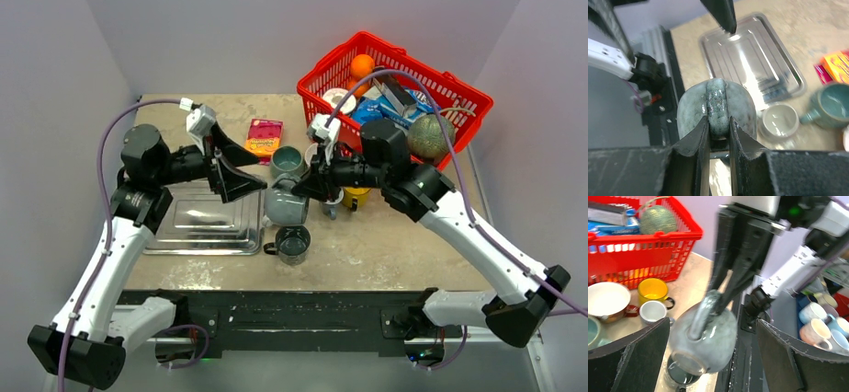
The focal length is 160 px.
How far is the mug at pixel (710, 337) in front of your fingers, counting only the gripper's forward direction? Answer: Close to 1.0 cm.
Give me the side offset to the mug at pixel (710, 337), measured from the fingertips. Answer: Maybe 0.5 cm left.
